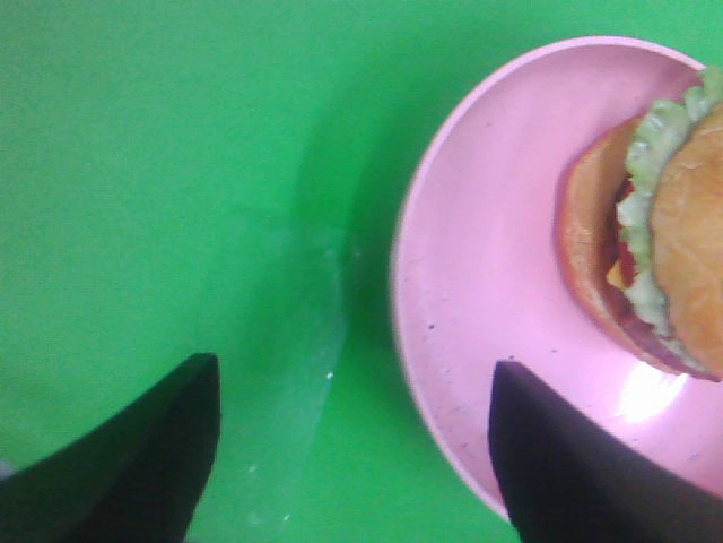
| the burger at (667, 238) distance from point (324, 272) | 125 mm |
| 3D distance between point (353, 359) and point (432, 190) | 73 mm |
| the burger at (667, 238) distance from viewpoint | 202 mm |
| depth of point (270, 480) | 215 mm |
